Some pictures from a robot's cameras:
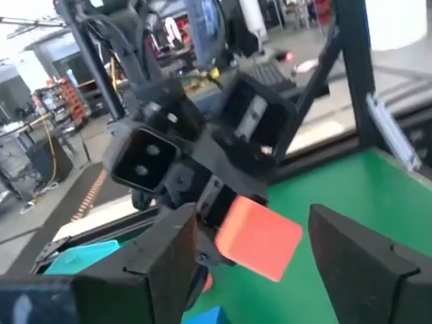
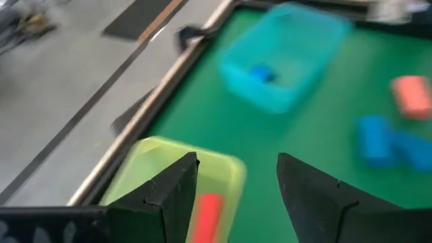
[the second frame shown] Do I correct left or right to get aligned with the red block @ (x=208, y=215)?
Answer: Left
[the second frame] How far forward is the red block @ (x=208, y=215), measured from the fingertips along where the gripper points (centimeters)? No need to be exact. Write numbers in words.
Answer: Ten centimetres
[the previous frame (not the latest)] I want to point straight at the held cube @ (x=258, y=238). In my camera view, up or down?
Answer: Down
